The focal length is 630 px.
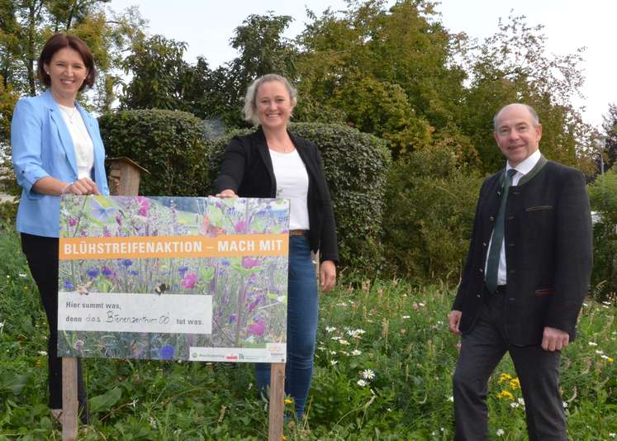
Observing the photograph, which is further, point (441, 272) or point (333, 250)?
point (441, 272)

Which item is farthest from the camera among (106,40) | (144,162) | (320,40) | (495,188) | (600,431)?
(106,40)

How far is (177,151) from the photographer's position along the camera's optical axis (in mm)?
8938

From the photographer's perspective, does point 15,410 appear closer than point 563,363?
Yes

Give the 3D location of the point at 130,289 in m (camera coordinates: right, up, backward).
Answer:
(-0.86, -0.33, -3.06)

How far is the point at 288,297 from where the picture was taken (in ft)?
11.6

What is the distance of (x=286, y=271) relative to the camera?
10.1 feet

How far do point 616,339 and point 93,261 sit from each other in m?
4.40

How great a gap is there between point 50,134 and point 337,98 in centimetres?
1583

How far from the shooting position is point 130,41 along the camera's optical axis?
2781 centimetres

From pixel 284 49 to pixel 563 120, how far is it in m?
9.78

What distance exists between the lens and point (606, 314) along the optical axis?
700cm

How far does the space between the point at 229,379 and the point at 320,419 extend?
29.9 inches

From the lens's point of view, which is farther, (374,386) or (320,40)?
(320,40)

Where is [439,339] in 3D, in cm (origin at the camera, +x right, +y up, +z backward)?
(102, -92, -489)

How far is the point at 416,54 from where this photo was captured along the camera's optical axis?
21.3 meters

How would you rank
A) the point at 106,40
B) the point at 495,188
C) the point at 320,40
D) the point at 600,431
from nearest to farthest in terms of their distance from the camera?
the point at 495,188
the point at 600,431
the point at 320,40
the point at 106,40

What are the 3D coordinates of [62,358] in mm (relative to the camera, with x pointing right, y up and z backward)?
(-1265, -711, -3238)

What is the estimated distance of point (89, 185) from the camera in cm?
307

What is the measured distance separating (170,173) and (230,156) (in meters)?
5.93

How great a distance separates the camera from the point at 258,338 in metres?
3.09

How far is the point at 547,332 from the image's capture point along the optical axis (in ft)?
9.29

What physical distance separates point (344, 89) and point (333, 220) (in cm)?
1572
